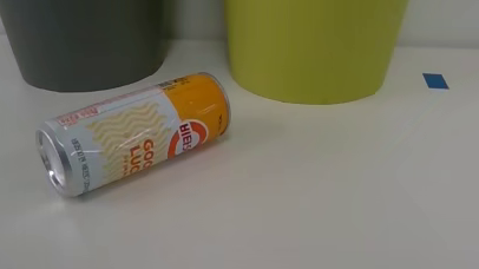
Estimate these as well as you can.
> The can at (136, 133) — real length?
Estimated 140 mm.
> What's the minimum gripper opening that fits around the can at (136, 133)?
It's about 54 mm across.
